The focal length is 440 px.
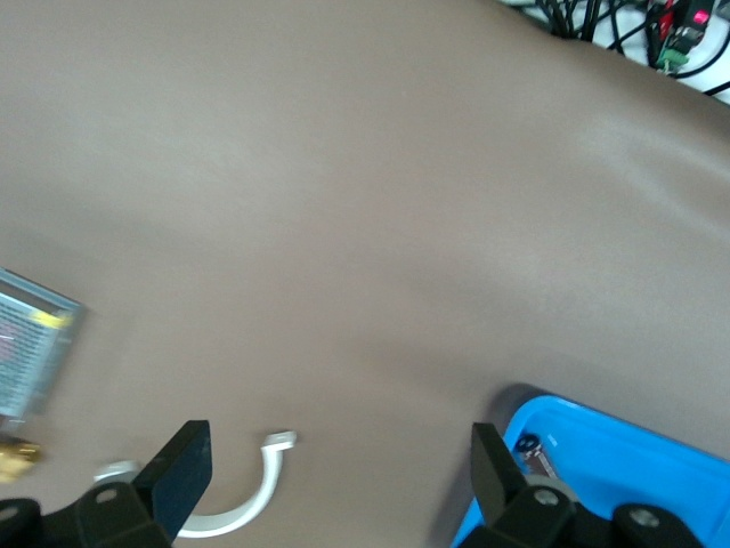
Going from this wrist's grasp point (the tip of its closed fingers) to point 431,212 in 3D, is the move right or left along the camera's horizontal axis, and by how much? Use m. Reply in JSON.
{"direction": "right", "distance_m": 0.075}

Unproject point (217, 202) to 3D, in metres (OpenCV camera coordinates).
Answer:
(-0.151, -0.076, 0.439)

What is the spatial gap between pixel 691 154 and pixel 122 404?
65.2 cm

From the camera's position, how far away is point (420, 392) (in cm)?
47.8

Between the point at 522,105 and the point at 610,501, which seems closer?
the point at 522,105

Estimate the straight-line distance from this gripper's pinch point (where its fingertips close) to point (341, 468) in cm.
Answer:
35.3

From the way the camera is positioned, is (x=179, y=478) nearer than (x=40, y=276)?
Yes

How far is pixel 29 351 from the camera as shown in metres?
0.414

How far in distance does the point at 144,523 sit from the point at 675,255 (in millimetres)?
542

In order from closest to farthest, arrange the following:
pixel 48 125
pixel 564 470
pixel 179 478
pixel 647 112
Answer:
pixel 179 478 < pixel 48 125 < pixel 647 112 < pixel 564 470

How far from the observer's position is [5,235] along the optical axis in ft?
1.417

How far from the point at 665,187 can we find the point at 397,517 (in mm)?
462

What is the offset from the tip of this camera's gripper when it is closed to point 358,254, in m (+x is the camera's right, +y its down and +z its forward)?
(0.000, -0.088, 0.289)

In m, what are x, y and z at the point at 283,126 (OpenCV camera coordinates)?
(-0.083, -0.149, 0.432)

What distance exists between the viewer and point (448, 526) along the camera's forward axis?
19.77 inches

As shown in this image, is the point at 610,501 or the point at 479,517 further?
the point at 610,501

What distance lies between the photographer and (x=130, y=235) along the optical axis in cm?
43.9

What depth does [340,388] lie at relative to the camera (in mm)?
472

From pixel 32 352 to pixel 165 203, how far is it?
0.613 feet

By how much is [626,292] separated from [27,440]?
25.85 inches

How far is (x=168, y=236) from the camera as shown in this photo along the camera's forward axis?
441 mm

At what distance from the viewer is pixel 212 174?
0.435m

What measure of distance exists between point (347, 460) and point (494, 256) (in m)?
0.272

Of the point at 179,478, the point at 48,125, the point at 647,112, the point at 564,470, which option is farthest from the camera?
the point at 564,470

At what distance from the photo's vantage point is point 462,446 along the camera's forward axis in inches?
19.26

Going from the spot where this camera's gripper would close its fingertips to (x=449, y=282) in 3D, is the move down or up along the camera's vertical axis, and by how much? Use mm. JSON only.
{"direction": "up", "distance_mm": 58}

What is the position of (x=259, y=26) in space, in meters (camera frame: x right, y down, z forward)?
(-0.104, -0.240, 0.418)
